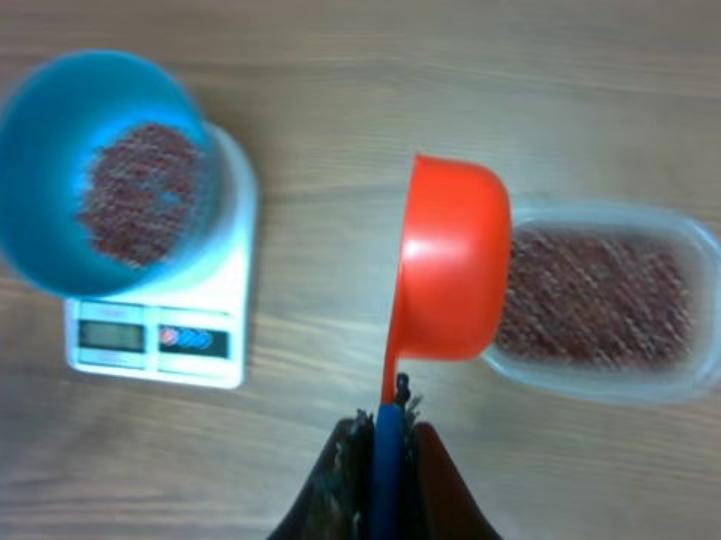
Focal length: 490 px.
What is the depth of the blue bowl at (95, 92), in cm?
33.6
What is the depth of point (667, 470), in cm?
36.4
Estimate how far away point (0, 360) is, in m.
0.440
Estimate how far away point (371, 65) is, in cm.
40.9
